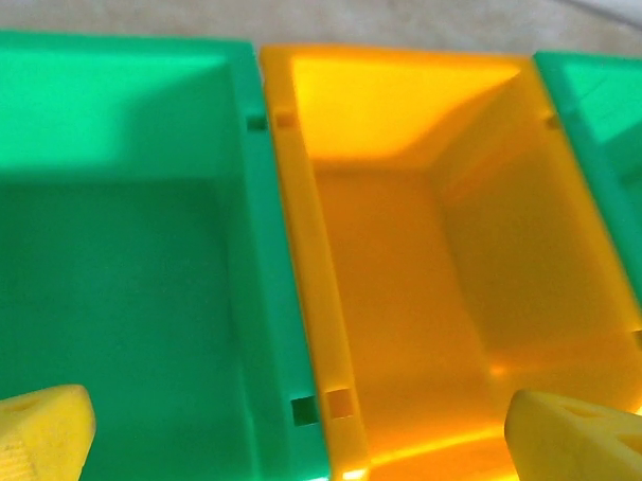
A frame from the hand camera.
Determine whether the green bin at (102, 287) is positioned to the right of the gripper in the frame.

no

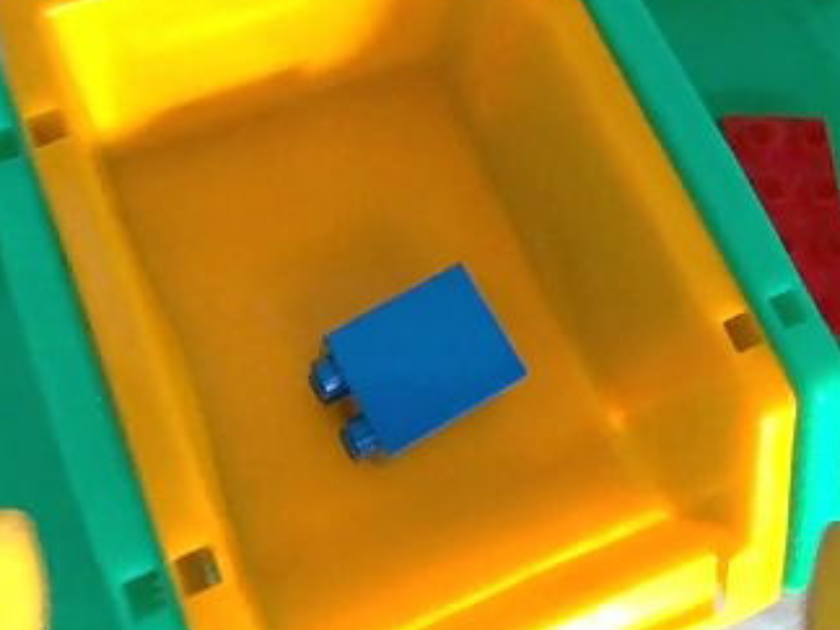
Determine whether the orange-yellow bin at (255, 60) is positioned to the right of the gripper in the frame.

no

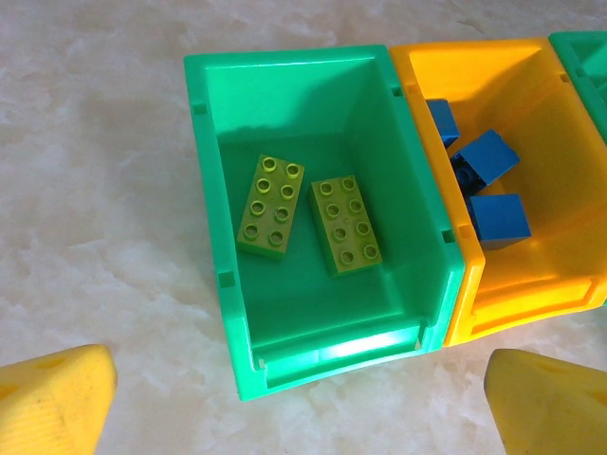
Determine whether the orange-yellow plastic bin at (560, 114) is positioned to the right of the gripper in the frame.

yes

